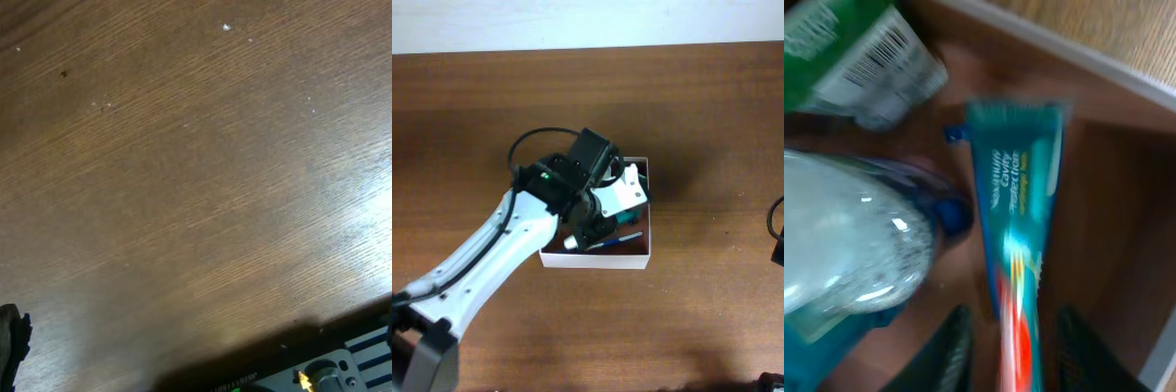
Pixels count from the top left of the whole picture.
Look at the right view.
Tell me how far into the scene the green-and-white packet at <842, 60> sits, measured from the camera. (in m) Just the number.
0.127
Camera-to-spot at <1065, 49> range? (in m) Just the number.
0.119
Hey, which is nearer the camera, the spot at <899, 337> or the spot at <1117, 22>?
spot at <1117, 22>
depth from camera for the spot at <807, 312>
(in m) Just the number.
0.122
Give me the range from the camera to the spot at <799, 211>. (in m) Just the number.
0.095
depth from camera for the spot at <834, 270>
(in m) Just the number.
0.107
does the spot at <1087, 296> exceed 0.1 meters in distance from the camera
yes
